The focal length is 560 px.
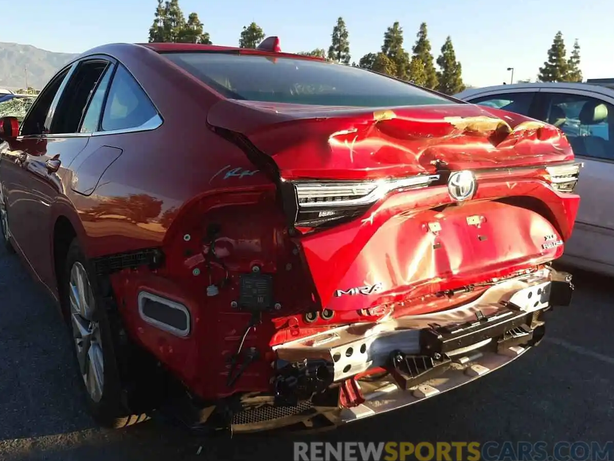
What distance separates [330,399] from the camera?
2.02 metres

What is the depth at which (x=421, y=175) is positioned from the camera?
2.05m

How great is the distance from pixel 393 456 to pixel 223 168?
61.5 inches

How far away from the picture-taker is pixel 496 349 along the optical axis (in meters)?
2.53

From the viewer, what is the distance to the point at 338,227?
1.84 m

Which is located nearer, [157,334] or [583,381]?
[157,334]

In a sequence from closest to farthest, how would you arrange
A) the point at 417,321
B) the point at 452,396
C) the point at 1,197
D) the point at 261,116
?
the point at 261,116, the point at 417,321, the point at 452,396, the point at 1,197

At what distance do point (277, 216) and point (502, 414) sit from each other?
1797 millimetres

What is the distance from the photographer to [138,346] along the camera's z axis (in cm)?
228

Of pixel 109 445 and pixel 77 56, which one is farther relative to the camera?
pixel 77 56

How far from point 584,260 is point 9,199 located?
4783 mm

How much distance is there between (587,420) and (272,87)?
2.28 meters

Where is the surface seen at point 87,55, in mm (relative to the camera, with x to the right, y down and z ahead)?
(-1285, -1026, 3295)

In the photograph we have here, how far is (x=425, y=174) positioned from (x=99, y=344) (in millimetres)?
1635

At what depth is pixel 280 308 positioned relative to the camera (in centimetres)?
193

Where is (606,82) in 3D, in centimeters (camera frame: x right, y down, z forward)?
(359, -178, 678)

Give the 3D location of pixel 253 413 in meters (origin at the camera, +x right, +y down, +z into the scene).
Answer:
(-0.19, 0.65, 2.00)

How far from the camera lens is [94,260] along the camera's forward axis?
246cm

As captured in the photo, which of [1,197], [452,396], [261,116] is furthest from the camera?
[1,197]

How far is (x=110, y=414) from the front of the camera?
2.52 m

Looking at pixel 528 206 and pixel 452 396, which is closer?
pixel 528 206

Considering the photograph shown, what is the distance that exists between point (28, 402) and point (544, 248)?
2.75 meters

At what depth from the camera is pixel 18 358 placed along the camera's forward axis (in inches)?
137
